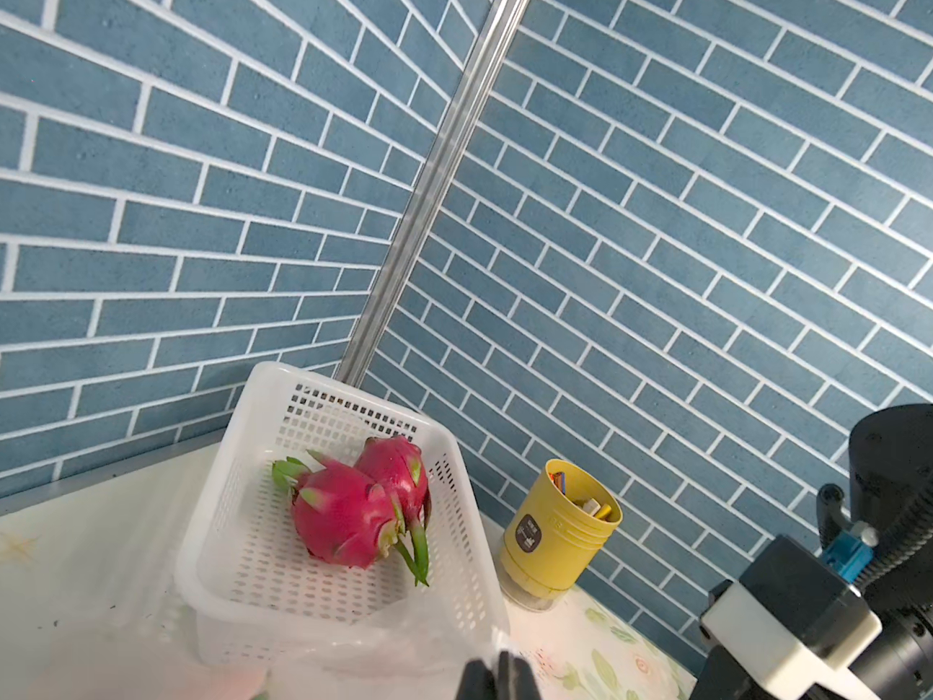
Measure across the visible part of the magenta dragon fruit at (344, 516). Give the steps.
Real span ≈ 9.2 cm
Endpoints: (300, 537), (389, 496)
Apparent span = √((389 - 300)² + (537 - 496)²) = 98 px
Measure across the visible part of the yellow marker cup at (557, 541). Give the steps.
Real span ≈ 10.4 cm
Endpoints: (516, 513), (588, 562)
Apparent span = √((588 - 516)² + (562 - 513)²) = 87 px
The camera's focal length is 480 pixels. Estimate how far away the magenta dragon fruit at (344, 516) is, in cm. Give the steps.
Distance = focal length × real span / apparent span = 480 × 9.2 / 98 = 45.1 cm
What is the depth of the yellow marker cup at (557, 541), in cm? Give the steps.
Distance = focal length × real span / apparent span = 480 × 10.4 / 87 = 57.4 cm
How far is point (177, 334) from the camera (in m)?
0.481
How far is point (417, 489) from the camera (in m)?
0.565
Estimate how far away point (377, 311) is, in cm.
78.1
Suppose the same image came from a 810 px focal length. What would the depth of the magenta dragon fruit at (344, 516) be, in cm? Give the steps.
Distance = focal length × real span / apparent span = 810 × 9.2 / 98 = 76.0 cm
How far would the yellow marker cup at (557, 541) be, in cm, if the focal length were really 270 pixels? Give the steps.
Distance = focal length × real span / apparent span = 270 × 10.4 / 87 = 32.3 cm
